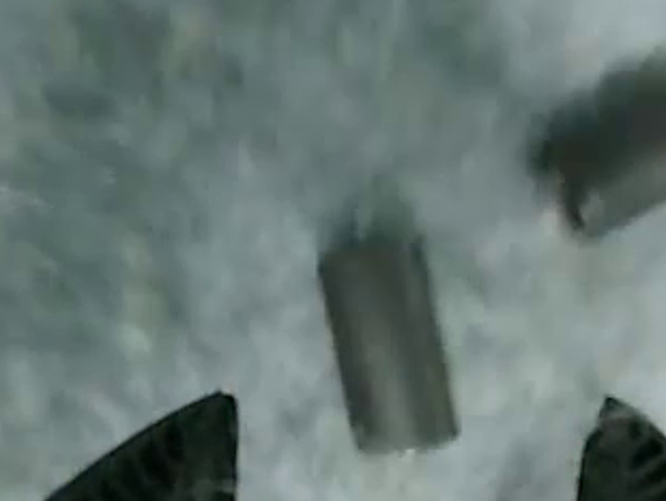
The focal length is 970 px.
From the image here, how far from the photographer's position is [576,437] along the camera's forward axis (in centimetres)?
17.3

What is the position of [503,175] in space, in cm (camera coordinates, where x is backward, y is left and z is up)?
(-17.3, -3.0, 1.3)

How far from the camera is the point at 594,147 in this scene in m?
0.167

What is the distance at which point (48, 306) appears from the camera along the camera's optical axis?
0.536 ft

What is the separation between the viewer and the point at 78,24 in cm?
16.5

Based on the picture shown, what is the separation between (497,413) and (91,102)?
3.51 inches

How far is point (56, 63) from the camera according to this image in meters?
0.164

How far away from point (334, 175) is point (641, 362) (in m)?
0.064

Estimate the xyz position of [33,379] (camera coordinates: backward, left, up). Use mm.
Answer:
(-163, 51, -22)

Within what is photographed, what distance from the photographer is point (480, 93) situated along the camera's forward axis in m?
0.173

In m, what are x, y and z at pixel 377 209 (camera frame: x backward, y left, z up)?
(-0.171, -0.008, 0.007)

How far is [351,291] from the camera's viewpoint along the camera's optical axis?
160 mm

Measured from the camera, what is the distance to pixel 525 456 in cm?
17.2

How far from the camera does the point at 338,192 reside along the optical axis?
170mm

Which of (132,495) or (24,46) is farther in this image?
(24,46)

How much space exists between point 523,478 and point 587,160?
0.057 metres

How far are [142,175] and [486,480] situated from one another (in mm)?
80

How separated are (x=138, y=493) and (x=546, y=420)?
89 millimetres

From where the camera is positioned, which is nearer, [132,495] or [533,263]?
[132,495]

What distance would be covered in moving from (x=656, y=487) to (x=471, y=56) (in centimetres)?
8.9

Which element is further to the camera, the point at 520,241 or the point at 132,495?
the point at 520,241
